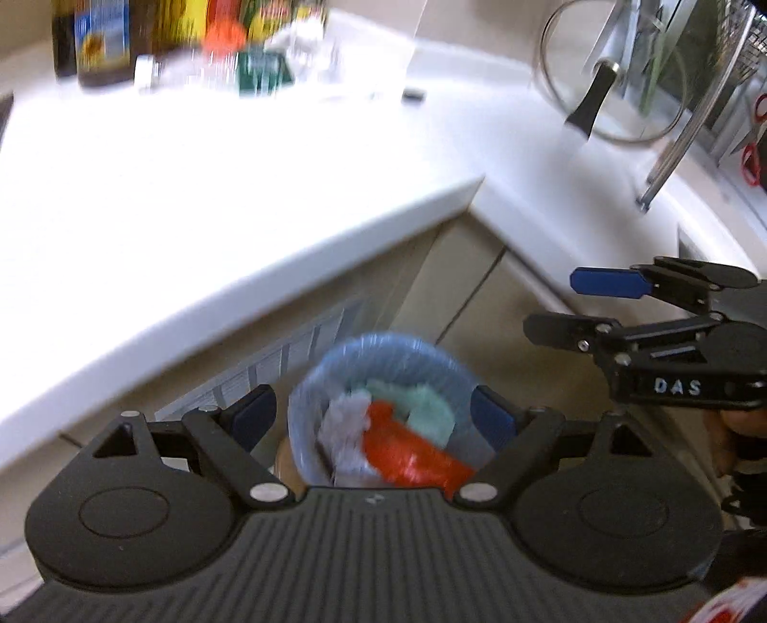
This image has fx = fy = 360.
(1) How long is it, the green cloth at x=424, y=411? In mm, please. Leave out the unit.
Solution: 112
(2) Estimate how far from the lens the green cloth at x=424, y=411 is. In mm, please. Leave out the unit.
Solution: 444
